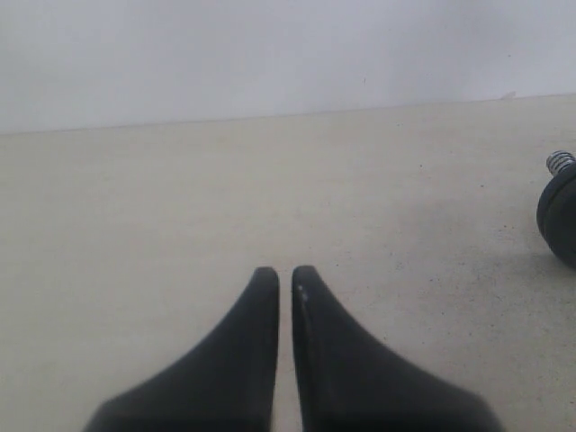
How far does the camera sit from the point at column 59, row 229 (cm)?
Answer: 43.8 cm.
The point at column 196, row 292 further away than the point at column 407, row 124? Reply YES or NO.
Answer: NO.
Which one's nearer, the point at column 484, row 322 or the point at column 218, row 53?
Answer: The point at column 484, row 322.
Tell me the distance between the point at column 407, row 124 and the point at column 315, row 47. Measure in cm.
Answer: 16.2 cm.
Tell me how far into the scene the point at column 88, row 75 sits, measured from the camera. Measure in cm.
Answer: 59.1 cm.
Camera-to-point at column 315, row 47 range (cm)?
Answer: 58.4 cm.
